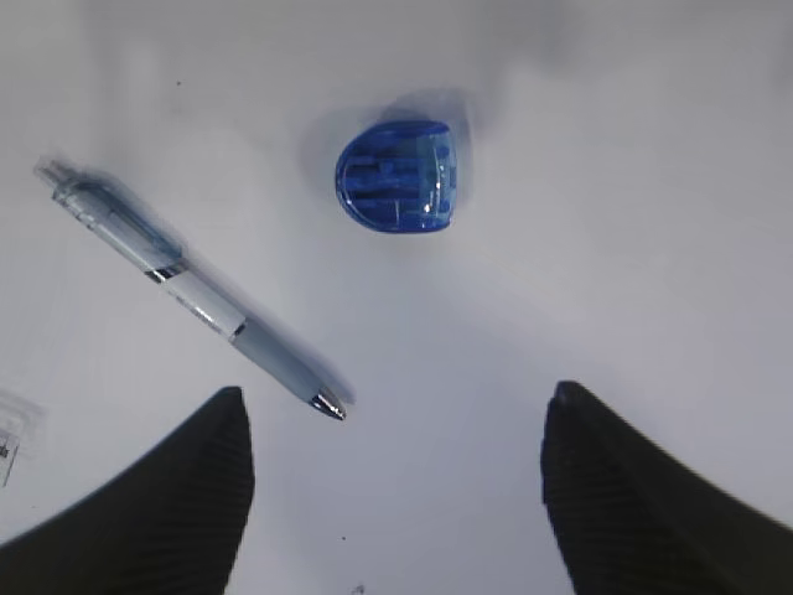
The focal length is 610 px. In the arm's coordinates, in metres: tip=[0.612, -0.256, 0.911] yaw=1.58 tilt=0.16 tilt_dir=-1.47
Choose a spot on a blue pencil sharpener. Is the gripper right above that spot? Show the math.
Blue pencil sharpener: at (398, 170)
Going straight down, the gripper lands at: (432, 230)
Gap right in the picture ≈ -0.012 m
Gap up in the picture ≈ 0.020 m
Picture right, in the arm's axes = (cos(yaw), sin(yaw)) = (cos(1.58), sin(1.58)) = (-0.009, 1.000)
Picture up, in the arm's axes = (-sin(yaw), cos(yaw)) = (-1.000, -0.009)
Move = gap right × picture right + gap up × picture up = -0.012 × (-0.009, 1.000) + 0.020 × (-1.000, -0.009) = (-0.020, -0.012) m
Target = tip + move = (0.612, -0.256) + (-0.020, -0.012) = (0.592, -0.268) m
Distance to move = √((-0.020)² + (-0.012)²) = 0.023 m
Lined up (within 0.02 m)? 0.023 ≥ 0.02, so no
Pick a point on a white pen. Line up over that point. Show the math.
White pen: at (89, 197)
Going straight down, the gripper lands at: (432, 230)
Gap right in the picture ≈ -0.127 m
Gap up in the picture ≈ 0.002 m
Picture right, in the arm's axes = (cos(yaw), sin(yaw)) = (cos(1.58), sin(1.58)) = (-0.009, 1.000)
Picture up, in the arm's axes = (-sin(yaw), cos(yaw)) = (-1.000, -0.009)
Move = gap right × picture right + gap up × picture up = -0.127 × (-0.009, 1.000) + 0.002 × (-1.000, -0.009) = (-0.001, -0.127) m
Target = tip + move = (0.612, -0.256) + (-0.001, -0.127) = (0.611, -0.383) m
Distance to move = √((-0.001)² + (-0.127)²) = 0.127 m
Lined up to begin with (within 0.02 m)? 0.127 ≥ 0.02, so no
